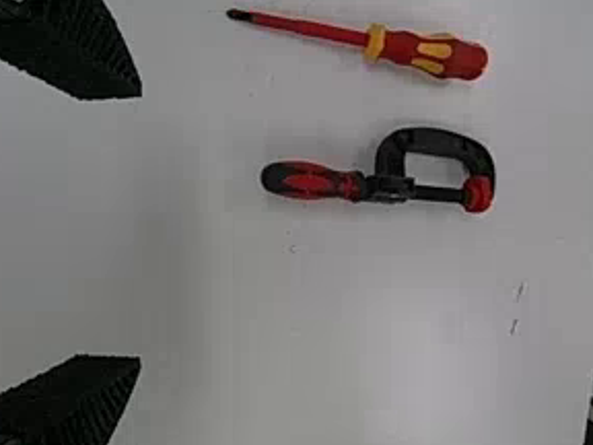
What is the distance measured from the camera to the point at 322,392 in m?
0.375

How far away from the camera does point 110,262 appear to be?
0.969ft

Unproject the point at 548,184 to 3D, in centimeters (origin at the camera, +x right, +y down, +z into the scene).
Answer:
(24.6, -3.7, 42.8)

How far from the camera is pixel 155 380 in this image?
12.63 inches

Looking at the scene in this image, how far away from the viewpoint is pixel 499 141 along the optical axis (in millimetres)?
397

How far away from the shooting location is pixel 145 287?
0.306 m

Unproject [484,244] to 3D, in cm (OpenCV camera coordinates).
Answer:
(17.6, 2.0, 41.3)

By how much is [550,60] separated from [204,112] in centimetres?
32.0

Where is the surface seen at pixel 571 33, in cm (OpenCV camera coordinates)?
(25.4, -17.5, 40.5)

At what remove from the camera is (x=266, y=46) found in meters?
0.307

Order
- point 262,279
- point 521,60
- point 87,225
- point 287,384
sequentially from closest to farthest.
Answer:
1. point 87,225
2. point 262,279
3. point 287,384
4. point 521,60

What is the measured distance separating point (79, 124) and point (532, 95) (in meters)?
0.374

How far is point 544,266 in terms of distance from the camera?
1.468 ft

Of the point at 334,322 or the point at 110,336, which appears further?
the point at 334,322

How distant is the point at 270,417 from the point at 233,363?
0.061 m

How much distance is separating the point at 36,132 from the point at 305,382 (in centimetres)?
26.6

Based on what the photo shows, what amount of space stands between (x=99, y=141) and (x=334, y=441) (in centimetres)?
31.0

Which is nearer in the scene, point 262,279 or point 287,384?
point 262,279

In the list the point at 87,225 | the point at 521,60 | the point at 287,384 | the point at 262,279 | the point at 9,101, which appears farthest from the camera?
the point at 521,60

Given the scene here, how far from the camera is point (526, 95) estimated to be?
0.399m

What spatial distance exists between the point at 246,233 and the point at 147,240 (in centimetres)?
6.8

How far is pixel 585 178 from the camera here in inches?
17.57
